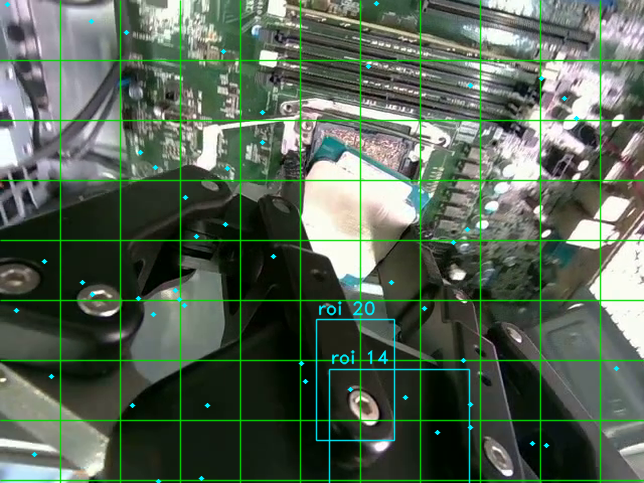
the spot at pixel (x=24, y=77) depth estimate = 23.8 centimeters.
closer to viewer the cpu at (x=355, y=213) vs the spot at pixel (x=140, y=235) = The spot at pixel (x=140, y=235).
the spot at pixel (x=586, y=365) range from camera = 22.8 centimeters.
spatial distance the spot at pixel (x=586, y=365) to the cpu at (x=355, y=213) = 18.3 centimeters.
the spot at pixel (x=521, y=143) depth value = 24.0 centimeters.
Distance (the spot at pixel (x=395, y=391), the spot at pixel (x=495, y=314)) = 25.6 centimeters.
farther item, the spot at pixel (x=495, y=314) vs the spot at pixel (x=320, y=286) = The spot at pixel (x=495, y=314).
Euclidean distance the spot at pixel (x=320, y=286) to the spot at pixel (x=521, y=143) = 21.0 centimeters.
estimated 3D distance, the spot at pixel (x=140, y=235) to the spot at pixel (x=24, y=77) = 23.7 centimeters.
